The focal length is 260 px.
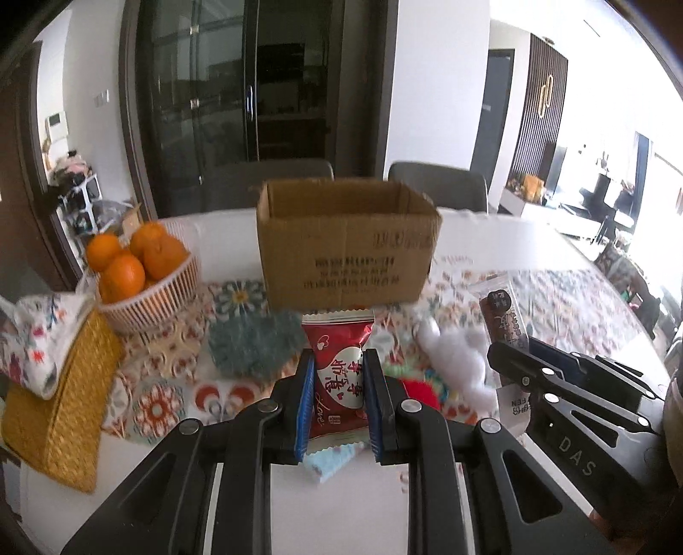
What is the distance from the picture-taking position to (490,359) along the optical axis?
13.6 cm

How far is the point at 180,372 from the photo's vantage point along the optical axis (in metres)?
0.29

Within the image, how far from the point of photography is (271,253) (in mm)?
305

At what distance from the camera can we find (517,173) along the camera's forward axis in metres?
2.20

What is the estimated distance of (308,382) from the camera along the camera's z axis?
96mm

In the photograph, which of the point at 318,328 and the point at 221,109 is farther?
the point at 221,109

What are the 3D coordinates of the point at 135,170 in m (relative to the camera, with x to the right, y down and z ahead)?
(-1.250, -0.736, 1.130)

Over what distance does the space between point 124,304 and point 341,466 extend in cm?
34.1

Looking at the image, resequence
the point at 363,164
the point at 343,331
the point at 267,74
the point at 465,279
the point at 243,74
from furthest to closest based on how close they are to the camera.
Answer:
the point at 267,74 > the point at 363,164 > the point at 243,74 > the point at 465,279 > the point at 343,331

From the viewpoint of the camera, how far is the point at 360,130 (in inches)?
56.37

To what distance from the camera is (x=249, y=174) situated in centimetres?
62.2

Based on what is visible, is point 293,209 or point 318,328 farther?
point 293,209

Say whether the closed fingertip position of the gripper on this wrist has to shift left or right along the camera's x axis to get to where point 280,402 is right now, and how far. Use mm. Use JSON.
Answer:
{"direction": "left", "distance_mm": 20}

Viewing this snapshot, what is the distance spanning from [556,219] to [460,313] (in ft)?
9.82

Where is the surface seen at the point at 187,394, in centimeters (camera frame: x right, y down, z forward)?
(-18.8, 12.9, 27.0)

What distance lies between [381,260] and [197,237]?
323mm

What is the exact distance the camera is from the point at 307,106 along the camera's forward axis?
2.76 metres

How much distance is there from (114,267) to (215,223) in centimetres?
35.4

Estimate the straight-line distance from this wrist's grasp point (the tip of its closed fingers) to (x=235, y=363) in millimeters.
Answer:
197

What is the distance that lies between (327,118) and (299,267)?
1472mm

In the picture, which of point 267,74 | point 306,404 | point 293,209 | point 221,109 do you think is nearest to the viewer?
point 306,404

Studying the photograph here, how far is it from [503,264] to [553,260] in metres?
0.24

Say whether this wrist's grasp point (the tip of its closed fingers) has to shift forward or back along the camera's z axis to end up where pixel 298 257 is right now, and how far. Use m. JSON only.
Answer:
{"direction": "forward", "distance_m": 0.183}

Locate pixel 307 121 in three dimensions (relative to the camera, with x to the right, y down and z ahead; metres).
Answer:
(-0.369, -2.045, 2.693)

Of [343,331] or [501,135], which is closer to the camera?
[343,331]

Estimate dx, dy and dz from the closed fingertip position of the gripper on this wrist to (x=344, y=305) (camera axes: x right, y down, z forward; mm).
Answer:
(9, -13, 255)

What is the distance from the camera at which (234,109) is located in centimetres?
113.1
